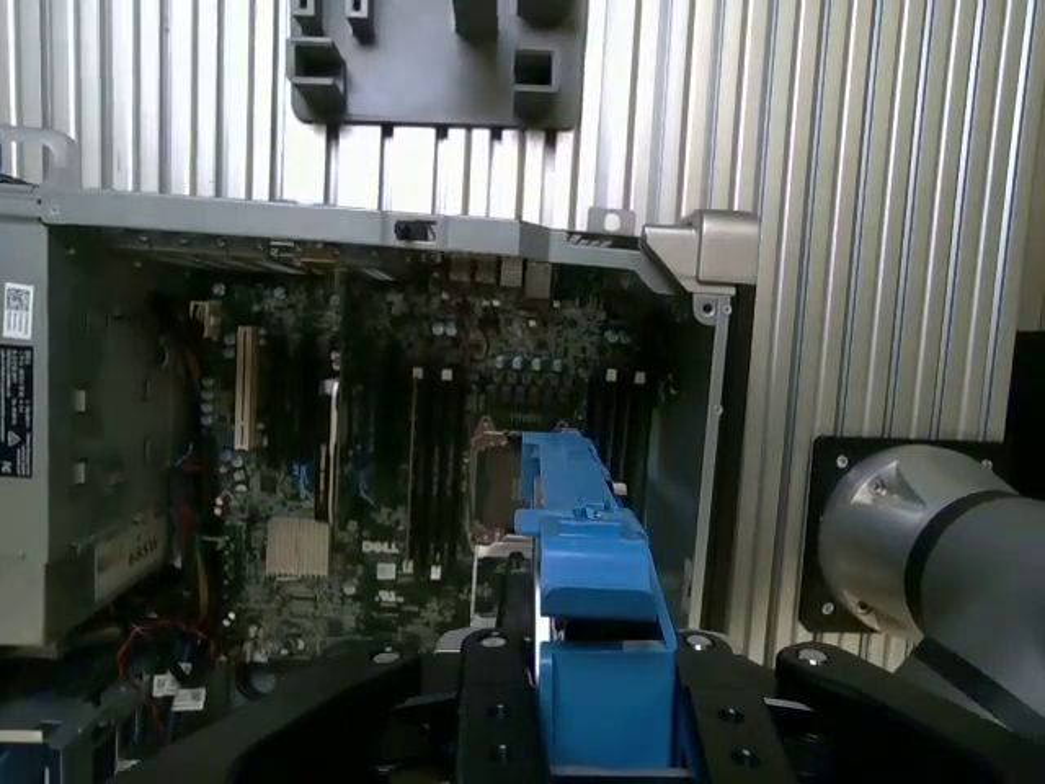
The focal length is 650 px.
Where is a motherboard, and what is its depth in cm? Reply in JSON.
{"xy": [368, 399], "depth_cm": 46.0}
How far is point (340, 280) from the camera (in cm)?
45.1
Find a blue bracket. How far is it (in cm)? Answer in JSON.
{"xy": [608, 690], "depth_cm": 10.7}
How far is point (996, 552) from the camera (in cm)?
37.8
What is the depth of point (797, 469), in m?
0.52
